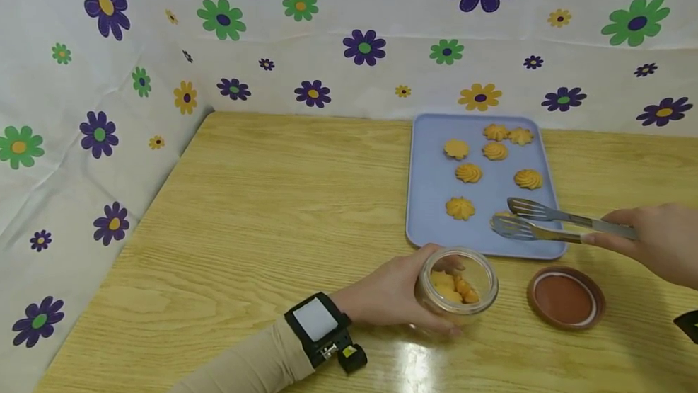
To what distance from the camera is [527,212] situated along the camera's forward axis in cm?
54.0

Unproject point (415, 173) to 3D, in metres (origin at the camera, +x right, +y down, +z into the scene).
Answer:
(0.109, -0.043, 0.592)

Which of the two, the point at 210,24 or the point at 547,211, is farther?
the point at 210,24

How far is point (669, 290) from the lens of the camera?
45.6cm

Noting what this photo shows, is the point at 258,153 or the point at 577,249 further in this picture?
the point at 258,153

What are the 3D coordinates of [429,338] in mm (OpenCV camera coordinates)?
(99, 193, 450)

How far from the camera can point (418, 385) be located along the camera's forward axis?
16.62 inches

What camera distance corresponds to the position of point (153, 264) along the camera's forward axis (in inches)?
21.33

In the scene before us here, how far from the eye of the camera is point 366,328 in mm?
465

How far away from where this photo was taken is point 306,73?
637 mm

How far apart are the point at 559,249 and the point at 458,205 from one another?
14.7cm

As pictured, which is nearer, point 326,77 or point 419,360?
point 419,360

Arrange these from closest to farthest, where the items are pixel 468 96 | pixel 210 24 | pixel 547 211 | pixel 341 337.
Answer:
pixel 341 337, pixel 547 211, pixel 210 24, pixel 468 96

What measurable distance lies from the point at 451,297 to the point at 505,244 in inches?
4.94

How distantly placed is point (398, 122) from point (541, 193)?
285mm

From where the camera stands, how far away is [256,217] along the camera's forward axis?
0.580 metres

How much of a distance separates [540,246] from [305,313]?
33.1 centimetres

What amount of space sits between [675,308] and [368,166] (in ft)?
1.509

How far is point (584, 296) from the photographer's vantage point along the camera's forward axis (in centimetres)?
45.7

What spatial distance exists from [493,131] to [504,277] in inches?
11.55

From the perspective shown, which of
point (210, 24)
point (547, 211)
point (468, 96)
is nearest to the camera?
point (547, 211)

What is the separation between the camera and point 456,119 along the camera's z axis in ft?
2.164

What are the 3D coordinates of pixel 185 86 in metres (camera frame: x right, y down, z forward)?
(-0.310, -0.232, 0.681)
